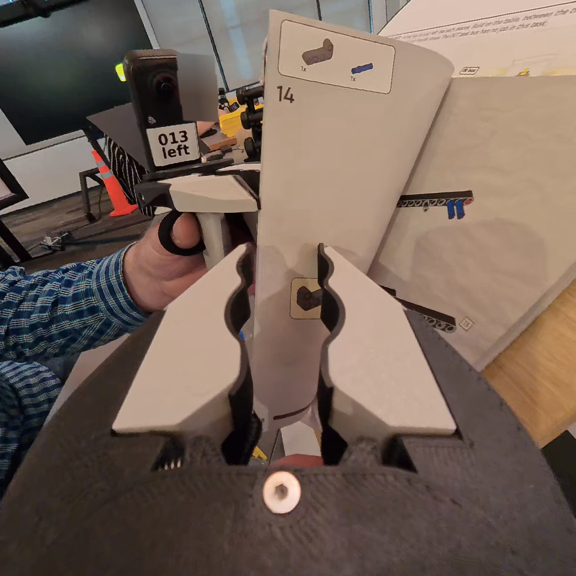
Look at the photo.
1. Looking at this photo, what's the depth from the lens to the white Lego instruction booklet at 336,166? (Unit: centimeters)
roughly 14.4 centimeters
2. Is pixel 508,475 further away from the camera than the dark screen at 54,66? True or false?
false
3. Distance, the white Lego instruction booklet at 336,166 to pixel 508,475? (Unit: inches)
roughly 5.0 inches
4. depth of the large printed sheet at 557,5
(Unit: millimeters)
roughly 148 millimeters
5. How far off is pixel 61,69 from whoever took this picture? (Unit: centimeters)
roughly 294.2 centimeters
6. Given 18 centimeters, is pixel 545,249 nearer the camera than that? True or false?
true
